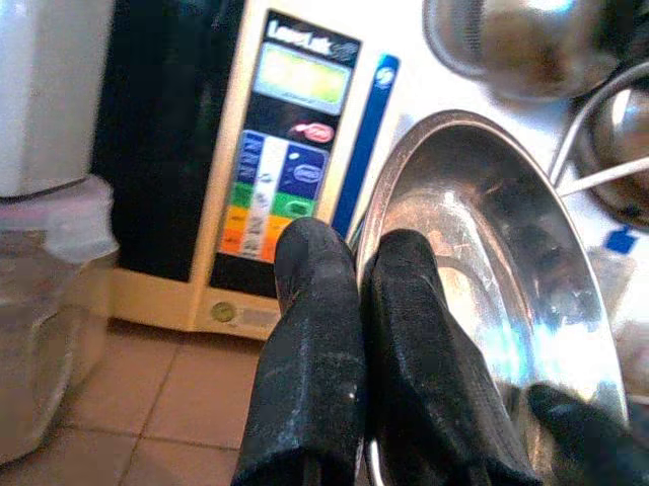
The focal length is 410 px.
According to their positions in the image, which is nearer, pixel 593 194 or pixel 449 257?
pixel 449 257

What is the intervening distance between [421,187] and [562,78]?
36.7cm

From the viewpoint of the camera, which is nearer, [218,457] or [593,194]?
[218,457]

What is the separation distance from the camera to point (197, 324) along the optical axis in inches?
13.71

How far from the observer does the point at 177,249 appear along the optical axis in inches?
12.85

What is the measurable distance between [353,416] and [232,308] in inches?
12.08

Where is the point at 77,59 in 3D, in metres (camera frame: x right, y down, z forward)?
(-0.118, -0.089, 0.194)

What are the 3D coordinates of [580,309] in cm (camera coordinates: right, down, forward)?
(13.0, 3.3, 20.8)

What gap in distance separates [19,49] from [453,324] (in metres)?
0.19

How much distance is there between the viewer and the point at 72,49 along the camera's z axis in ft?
0.61

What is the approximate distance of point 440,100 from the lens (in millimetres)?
495

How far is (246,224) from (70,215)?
142mm

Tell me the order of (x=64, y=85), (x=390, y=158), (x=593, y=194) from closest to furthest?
1. (x=390, y=158)
2. (x=64, y=85)
3. (x=593, y=194)

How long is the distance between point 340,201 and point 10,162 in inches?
8.73

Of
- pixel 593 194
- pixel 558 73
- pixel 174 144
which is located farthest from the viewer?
pixel 593 194

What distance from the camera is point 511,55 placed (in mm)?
419

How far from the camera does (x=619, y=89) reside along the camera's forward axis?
0.47 meters

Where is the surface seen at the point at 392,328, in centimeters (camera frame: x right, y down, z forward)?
(1.1, 1.3, 6.5)

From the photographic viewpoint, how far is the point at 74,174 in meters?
0.22

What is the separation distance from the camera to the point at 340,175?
332mm

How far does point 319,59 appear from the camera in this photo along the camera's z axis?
30.2cm

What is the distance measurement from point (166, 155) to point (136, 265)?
0.09 metres

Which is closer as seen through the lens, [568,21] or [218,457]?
[218,457]
